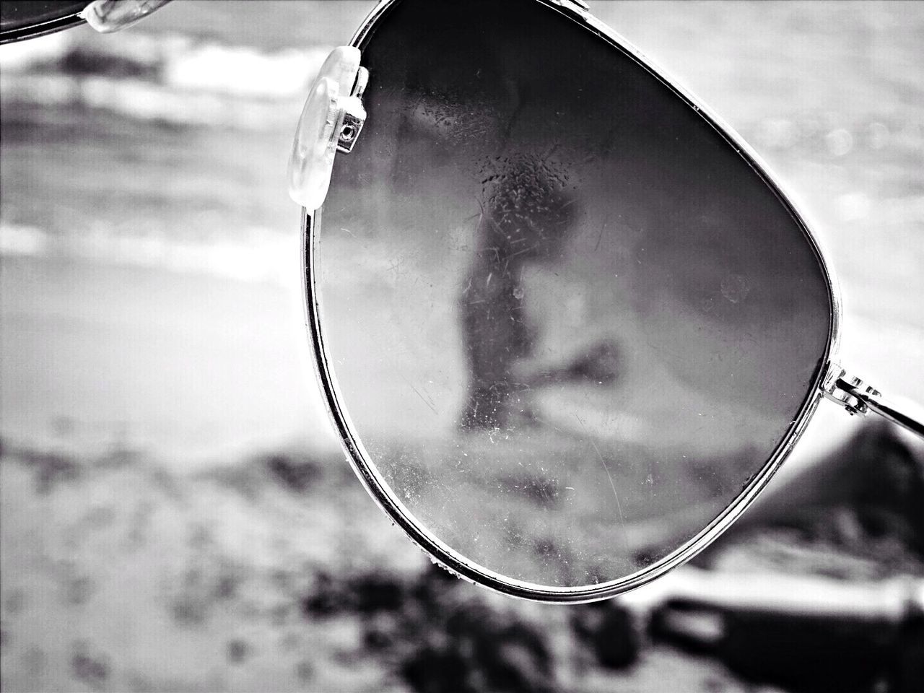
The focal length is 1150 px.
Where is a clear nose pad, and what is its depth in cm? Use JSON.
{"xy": [327, 125], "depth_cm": 11.2}
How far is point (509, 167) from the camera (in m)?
0.12
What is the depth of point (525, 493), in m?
0.12
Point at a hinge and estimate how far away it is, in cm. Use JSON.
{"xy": [848, 390], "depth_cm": 10.7}
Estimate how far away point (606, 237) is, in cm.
11.4
